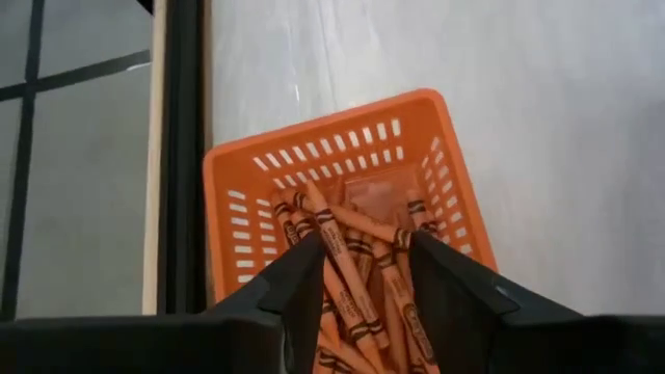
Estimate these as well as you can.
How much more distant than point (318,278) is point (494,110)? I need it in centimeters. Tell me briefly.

11.0 centimetres.

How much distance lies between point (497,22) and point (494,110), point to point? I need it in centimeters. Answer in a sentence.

I get 6.1 centimetres.

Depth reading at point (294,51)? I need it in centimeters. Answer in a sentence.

I'd estimate 24.4 centimetres.

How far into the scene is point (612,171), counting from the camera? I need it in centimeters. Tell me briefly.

Close to 17.4 centimetres.

